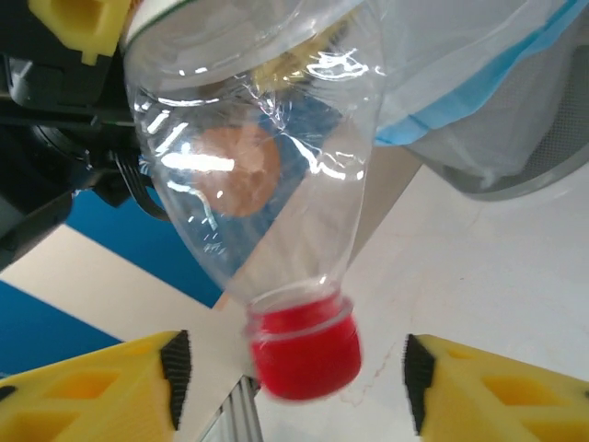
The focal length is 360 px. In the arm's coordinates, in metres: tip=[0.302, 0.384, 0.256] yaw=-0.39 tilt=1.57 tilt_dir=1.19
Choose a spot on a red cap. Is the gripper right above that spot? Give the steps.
Red cap: pixel (305, 354)
Spot straight below the gripper: (297, 350)
Error right in the image: about 0.000 m
Error up in the image: about -0.001 m
Image right, in the arm's axes = (cos(yaw), sin(yaw)) = (cos(-0.39), sin(-0.39)) = (0.925, -0.380)
Image up, in the arm's axes = (-sin(yaw), cos(yaw)) = (0.380, 0.925)
Move = error right * image right + error up * image up = 0.000 * (0.925, -0.380) + (-0.001) * (0.380, 0.925) = (0.000, -0.001) m
Goal = tip + move = (0.302, 0.384) + (0.000, -0.001) = (0.302, 0.383) m
Distance to move = sqrt(0.000^2 + (-0.001)^2) = 0.001 m
Lined up (within 0.02 m)? 0.001 < 0.02, so yes
